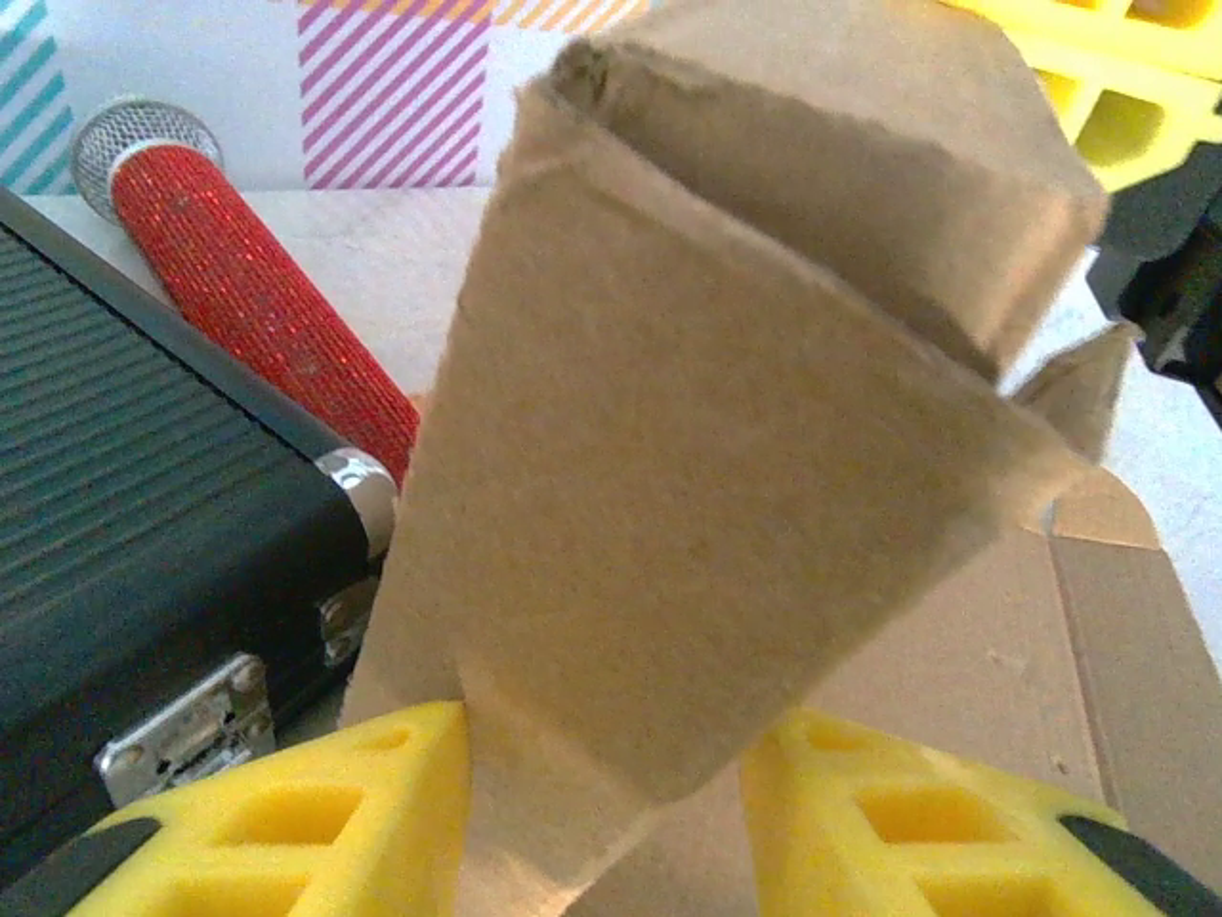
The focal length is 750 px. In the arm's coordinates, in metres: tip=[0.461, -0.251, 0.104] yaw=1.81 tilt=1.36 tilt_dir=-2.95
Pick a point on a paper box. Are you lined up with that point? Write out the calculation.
Paper box: at (726, 423)
Where the gripper would land, going straight down: (606, 744)
Gap right in the image ≈ -0.003 m
Gap up in the image ≈ -0.004 m
Image right, in the arm's axes = (cos(yaw), sin(yaw)) = (cos(1.81), sin(1.81)) = (-0.237, 0.972)
Image up, in the arm's axes = (-sin(yaw), cos(yaw)) = (-0.972, -0.237)
Move = gap right * image right + gap up * image up = -0.003 * (-0.237, 0.972) + (-0.004) * (-0.972, -0.237) = (0.005, -0.002) m
Target = tip + move = (0.461, -0.251) + (0.005, -0.002) = (0.466, -0.253) m
Distance to move = sqrt(0.005^2 + (-0.002)^2) = 0.005 m
Lined up (within 0.02 m)? 0.005 < 0.02, so yes
